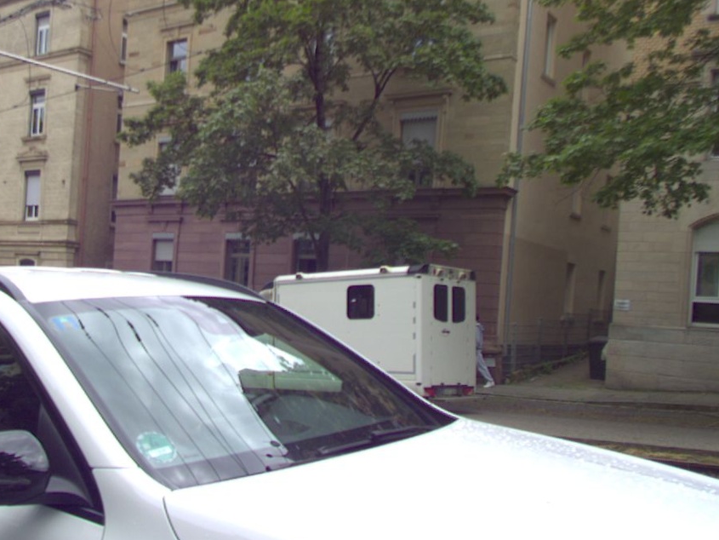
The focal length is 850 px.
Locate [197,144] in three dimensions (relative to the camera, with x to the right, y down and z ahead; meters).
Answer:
(-4.43, -3.36, 23.13)

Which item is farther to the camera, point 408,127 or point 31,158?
point 31,158

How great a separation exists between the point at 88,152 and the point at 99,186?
4.84ft

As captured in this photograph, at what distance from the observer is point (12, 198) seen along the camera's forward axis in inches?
1339

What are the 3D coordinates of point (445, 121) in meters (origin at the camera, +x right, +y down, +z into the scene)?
(2.25, -4.00, 24.93)

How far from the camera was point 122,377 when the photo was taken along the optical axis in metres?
3.44

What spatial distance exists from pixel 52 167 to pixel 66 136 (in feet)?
4.50

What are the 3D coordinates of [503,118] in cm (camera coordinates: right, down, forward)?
(365, -388, 2418)

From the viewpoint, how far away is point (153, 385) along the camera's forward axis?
11.5 ft

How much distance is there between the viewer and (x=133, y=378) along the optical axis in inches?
136

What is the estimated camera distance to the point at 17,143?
3410 cm

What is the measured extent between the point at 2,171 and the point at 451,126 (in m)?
20.1

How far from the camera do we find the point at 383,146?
893 inches

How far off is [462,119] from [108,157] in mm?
16150

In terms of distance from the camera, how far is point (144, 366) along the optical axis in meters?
3.50

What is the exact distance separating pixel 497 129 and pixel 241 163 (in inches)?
293

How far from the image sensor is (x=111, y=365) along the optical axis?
11.6 ft

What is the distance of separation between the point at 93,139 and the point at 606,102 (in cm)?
2194

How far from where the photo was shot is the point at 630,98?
1612 centimetres
